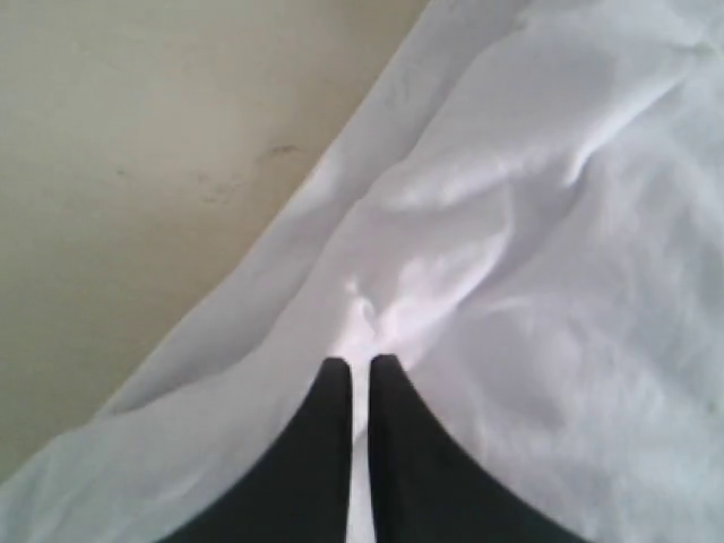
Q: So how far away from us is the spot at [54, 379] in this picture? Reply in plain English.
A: The depth is 8.3 inches.
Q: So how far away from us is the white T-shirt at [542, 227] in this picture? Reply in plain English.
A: The depth is 7.5 inches.
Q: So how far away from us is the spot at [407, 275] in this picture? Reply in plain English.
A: The depth is 7.4 inches.
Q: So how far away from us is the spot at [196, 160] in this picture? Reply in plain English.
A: The depth is 8.7 inches.
